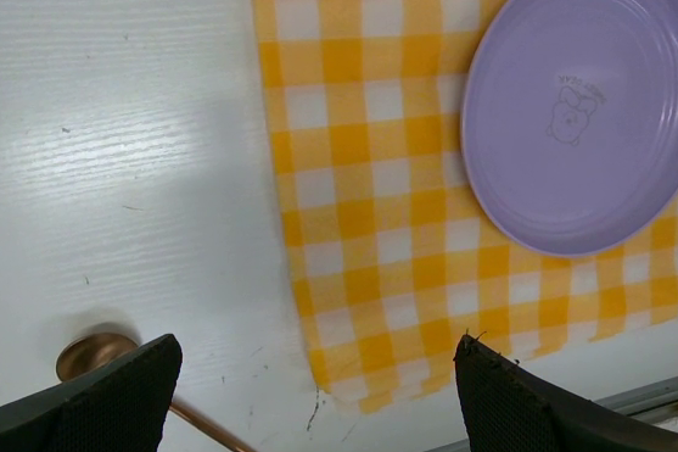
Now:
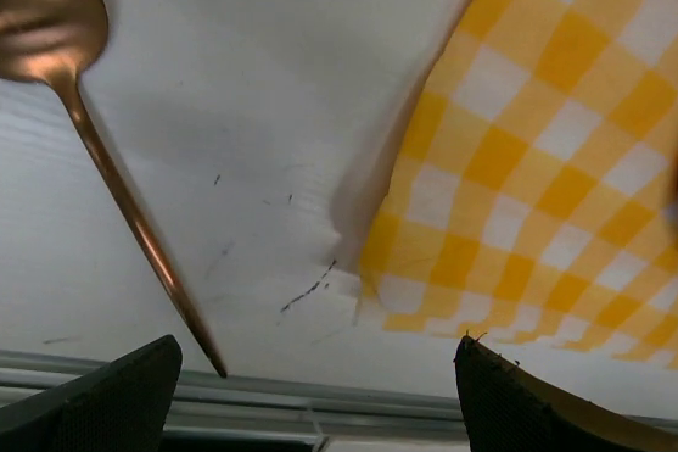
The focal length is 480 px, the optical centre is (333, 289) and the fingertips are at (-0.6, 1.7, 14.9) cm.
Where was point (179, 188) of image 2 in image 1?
[207, 393]
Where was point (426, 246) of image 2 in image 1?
[347, 355]
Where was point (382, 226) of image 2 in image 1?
[314, 357]
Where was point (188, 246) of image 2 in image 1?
[230, 419]
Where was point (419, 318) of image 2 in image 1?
[381, 396]
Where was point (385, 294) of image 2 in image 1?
[338, 394]
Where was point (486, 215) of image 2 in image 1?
[381, 315]
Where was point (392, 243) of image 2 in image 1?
[325, 363]
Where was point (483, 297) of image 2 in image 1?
[418, 361]
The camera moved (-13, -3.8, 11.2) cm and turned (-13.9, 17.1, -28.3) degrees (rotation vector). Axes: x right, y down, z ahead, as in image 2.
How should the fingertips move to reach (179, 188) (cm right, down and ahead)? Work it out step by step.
Same point in image 1: (207, 393)
Lens distortion: small
Without the rotation = (207, 393) rotated by (13.9, -17.1, 28.3) degrees = (31, 165)
Parallax in x = 31 - 179 = -148 px
Pixels from centre = 31 - 333 = -302 px
Depth = (focal length * move right - pixels from centre * move ahead) / parallax = (480 * (-13) - (-302) * 11.2) / (-148) = (-6240 - (-3382.4)) / (-148) = -2857.6 / (-148) = 19.3 cm
Right of the camera = (x - centre x) * depth / focal length = (179 - 333) * 19.3 / 480 = -6.2 cm
Down from the camera = (y - centre y) * depth / focal length = (188 - 289) * 19.3 / 480 = -4.1 cm
From the fingertips = (right, down, depth) - fingertips = (-6.2, -4.1, 19.3) - (-0.6, 1.7, 14.9) = (-5.6, -5.8, 4.4) cm
Is that point where the fingertips would close? no
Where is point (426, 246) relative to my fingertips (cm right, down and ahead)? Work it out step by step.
Same point in image 1: (347, 355)
Lens distortion: small
Without the rotation = (347, 355) rotated by (13.9, -17.1, 28.3) degrees = (200, 205)
Parallax in x = 200 - 426 = -226 px
Pixels from centre = 200 - 333 = -133 px
Depth = (focal length * move right - pixels from centre * move ahead) / parallax = (480 * (-13) - (-133) * 11.2) / (-226) = (-6240 - (-1489.6)) / (-226) = -4750.4 / (-226) = 21.0 cm
Right of the camera = (x - centre x) * depth / focal length = (426 - 333) * 21.0 / 480 = 4.1 cm
Down from the camera = (y - centre y) * depth / focal length = (246 - 289) * 21.0 / 480 = -1.9 cm
From the fingertips = (right, down, depth) - fingertips = (4.1, -1.9, 21.0) - (-0.6, 1.7, 14.9) = (4.7, -3.6, 6.1) cm
Is that point where the fingertips would close? no
